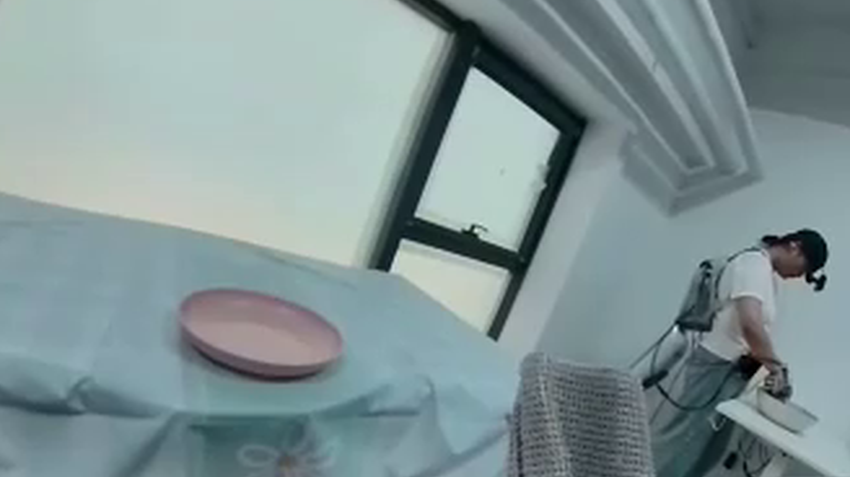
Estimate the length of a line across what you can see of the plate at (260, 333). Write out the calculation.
Real size ≈ 24.4 cm
Edges: (180, 315), (339, 354)
Size in the image = √((339 - 180)² + (354 - 315)²) = 164 px
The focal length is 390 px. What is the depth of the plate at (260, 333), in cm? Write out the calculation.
Depth = focal length × real size / size in the image = 390 × 24.4 / 164 = 58.0 cm
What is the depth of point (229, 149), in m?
1.217
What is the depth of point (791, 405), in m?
1.101
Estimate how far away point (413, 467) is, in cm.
63.1
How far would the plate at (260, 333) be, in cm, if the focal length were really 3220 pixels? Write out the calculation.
Depth = focal length × real size / size in the image = 3220 × 24.4 / 164 = 479.1 cm
